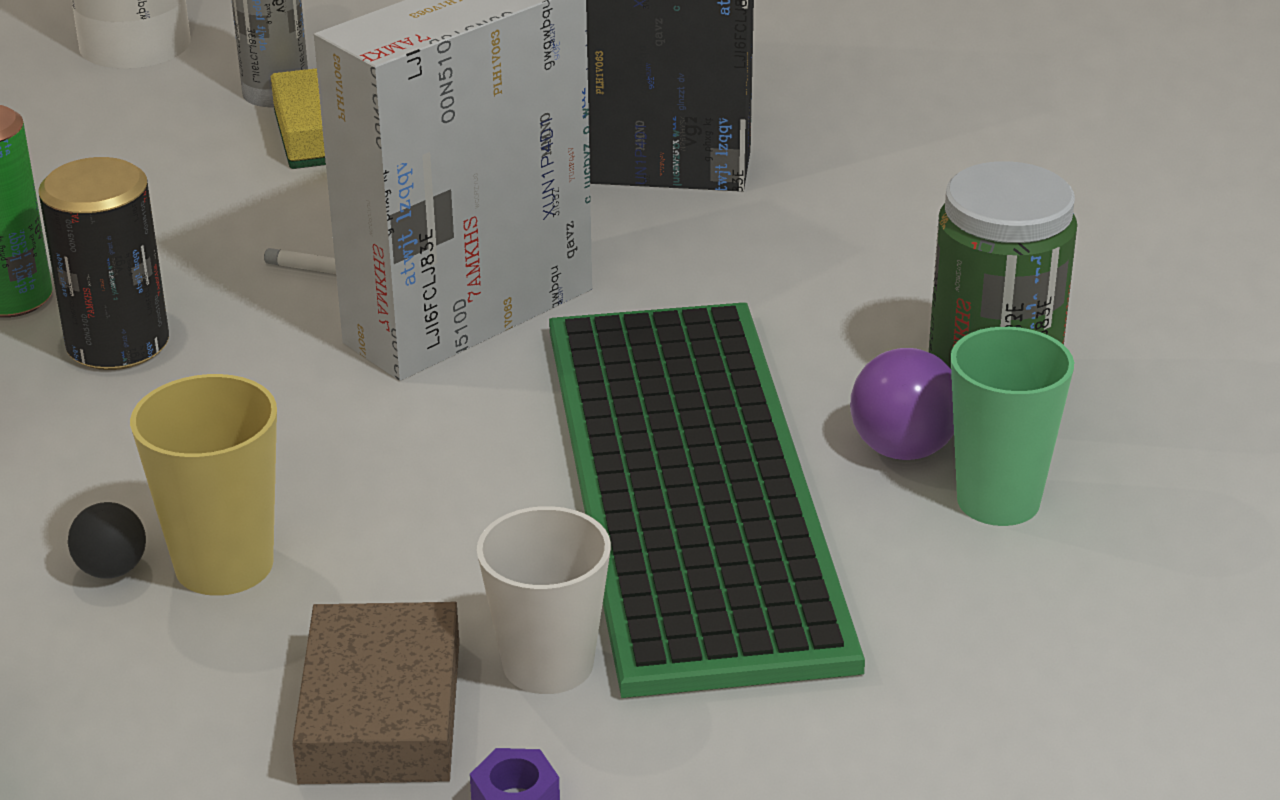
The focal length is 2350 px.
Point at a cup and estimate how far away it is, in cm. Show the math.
Position in the image: (216, 487)
Endpoints: (203, 375), (203, 593)
Apparent size = 593 - 375 = 218 px
Real size ≈ 12.1 cm
Depth = focal length * real size / apparent size = 2350 * 12.1 / 218 = 130.4 cm
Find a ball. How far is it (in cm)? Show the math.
Position in the image: (106, 540)
Endpoints: (79, 567), (133, 513)
Apparent size = sqrt((133 - 79)^2 + (567 - 513)^2) = 76 px
Real size ≈ 4.2 cm
Depth = focal length * real size / apparent size = 2350 * 4.2 / 76 = 129.9 cm
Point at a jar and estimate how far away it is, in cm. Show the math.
Position in the image: (1002, 253)
Endpoints: (935, 261), (1071, 271)
Apparent size = sqrt((1071 - 935)^2 + (271 - 261)^2) = 136 px
Real size ≈ 8.0 cm
Depth = focal length * real size / apparent size = 2350 * 8.0 / 136 = 138.2 cm
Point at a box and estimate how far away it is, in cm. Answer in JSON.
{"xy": [455, 171], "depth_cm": 143.8}
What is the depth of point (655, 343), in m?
1.489
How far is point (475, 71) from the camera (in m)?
1.414
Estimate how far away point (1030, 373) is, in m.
1.354
